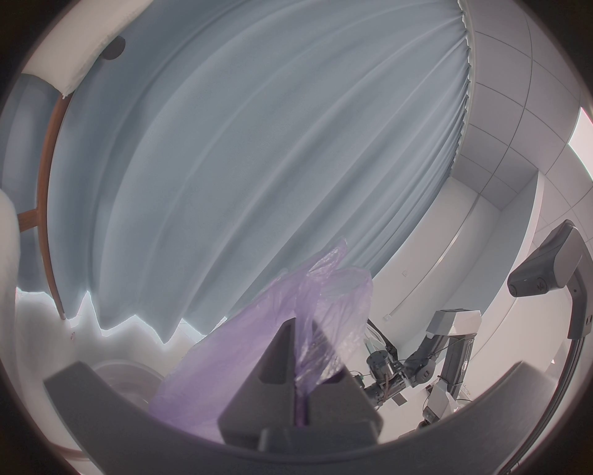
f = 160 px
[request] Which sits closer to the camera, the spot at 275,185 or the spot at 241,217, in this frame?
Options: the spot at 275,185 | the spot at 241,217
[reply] the spot at 241,217
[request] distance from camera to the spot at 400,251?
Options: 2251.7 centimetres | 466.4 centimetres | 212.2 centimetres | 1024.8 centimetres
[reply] 212.2 centimetres
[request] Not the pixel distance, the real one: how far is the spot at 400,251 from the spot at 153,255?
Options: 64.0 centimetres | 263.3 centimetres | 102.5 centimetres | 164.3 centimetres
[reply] 263.3 centimetres
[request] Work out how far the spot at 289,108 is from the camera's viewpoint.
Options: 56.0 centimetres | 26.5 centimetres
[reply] 26.5 centimetres
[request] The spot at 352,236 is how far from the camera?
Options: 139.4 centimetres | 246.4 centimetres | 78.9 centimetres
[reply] 78.9 centimetres
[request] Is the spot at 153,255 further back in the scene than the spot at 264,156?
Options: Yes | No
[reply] Yes
